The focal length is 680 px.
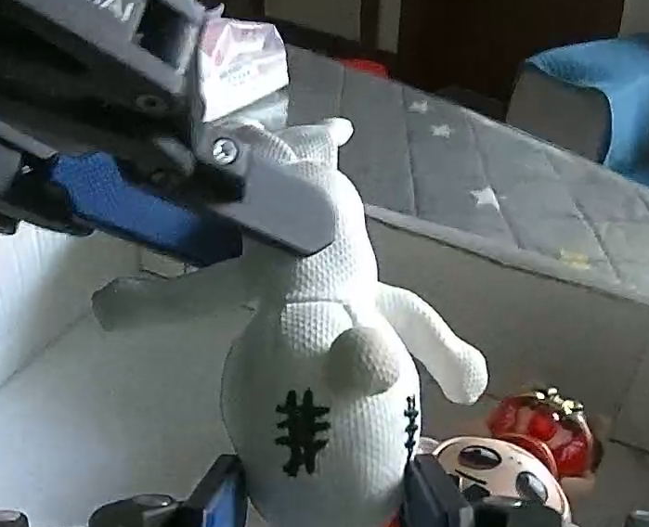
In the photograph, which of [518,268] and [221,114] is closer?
[518,268]

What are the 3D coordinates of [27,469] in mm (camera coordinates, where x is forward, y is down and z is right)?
(240, 78, -114)

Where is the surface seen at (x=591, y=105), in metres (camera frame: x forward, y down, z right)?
(1.120, -0.279, 0.463)

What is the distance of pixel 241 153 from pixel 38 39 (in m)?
0.053

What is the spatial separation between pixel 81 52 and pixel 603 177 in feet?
1.502

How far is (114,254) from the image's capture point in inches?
12.96

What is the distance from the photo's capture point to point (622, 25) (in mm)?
1820

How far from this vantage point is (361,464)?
0.119 meters

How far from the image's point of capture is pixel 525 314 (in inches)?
10.26

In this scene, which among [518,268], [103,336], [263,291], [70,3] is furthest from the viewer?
[103,336]

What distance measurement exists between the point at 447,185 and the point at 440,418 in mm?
223

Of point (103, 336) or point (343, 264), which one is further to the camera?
point (103, 336)

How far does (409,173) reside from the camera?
471 mm

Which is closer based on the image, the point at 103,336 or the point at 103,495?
the point at 103,495

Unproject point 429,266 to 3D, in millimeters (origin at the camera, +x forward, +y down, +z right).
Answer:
(271, 1, 41)

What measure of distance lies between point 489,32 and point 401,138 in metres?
2.099

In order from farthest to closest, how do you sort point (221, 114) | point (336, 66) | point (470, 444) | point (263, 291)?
point (336, 66)
point (221, 114)
point (470, 444)
point (263, 291)

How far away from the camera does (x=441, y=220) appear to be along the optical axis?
1.372 feet

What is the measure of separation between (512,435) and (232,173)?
0.423ft

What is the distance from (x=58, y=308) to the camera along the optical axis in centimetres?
30.1

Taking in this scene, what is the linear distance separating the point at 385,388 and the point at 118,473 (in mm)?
160

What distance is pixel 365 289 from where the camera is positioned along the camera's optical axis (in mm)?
156

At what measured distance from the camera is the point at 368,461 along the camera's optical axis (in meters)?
0.119
